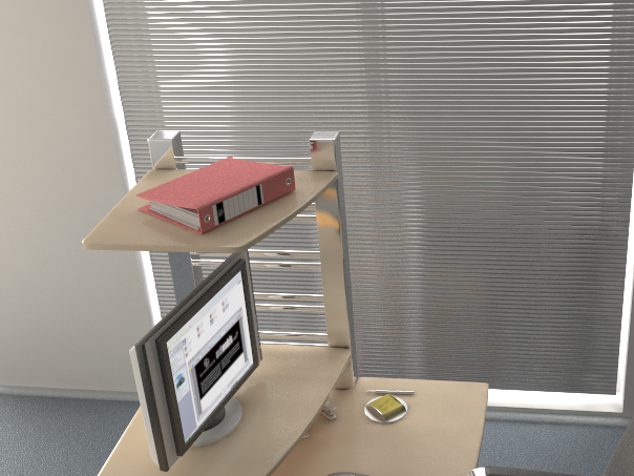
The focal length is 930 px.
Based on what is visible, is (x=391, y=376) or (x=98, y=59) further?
(x=391, y=376)

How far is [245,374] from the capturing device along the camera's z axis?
263cm

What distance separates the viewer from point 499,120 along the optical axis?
338cm

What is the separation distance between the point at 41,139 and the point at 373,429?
6.13ft

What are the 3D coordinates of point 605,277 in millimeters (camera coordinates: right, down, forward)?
(1127, 156, 3581)

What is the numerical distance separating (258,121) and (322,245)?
3.38 feet

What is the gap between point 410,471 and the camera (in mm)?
2553

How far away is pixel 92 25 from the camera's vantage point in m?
3.49

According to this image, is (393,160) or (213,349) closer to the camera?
(213,349)

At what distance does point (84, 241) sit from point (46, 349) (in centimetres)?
208

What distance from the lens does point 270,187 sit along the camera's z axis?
7.91 feet

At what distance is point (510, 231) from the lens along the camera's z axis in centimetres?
357

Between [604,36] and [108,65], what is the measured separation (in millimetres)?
1843

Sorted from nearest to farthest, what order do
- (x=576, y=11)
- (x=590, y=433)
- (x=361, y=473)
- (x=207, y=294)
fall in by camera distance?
(x=207, y=294), (x=361, y=473), (x=576, y=11), (x=590, y=433)

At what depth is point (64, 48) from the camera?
3.55m

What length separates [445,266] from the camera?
3.70 meters

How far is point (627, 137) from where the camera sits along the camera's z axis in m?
3.31

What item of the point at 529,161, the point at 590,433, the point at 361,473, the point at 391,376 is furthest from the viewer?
the point at 391,376

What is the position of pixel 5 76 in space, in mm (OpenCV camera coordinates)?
(-1188, -618, 3653)

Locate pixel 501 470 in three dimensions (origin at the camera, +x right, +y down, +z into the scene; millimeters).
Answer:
(491, 619, 2450)

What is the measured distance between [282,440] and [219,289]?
44 centimetres

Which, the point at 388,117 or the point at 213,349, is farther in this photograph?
the point at 388,117

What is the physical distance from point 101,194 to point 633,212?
210cm
